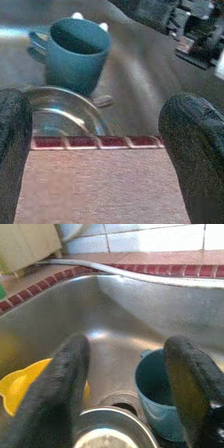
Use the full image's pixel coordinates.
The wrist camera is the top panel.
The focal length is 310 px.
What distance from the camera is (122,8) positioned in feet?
0.809

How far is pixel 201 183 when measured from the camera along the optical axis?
8.1cm

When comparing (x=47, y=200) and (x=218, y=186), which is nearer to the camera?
(x=218, y=186)

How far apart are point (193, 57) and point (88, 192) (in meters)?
0.127

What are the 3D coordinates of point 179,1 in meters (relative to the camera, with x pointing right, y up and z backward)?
(0.048, 0.079, -0.219)

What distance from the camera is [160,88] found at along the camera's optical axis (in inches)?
17.32

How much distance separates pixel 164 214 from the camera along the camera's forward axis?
16.5cm

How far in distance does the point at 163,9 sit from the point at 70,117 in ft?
0.682

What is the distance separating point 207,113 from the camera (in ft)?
0.300

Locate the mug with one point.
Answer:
(76,52)

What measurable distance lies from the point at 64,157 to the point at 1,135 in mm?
97

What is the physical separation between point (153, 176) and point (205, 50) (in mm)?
101

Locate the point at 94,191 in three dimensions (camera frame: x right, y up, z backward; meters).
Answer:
(-0.009, -0.041, -0.160)

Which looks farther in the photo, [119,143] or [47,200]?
[119,143]

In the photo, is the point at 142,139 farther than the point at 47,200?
Yes

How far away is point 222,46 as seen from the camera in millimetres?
219

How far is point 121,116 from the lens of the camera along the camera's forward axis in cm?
43.0

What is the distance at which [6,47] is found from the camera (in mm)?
439
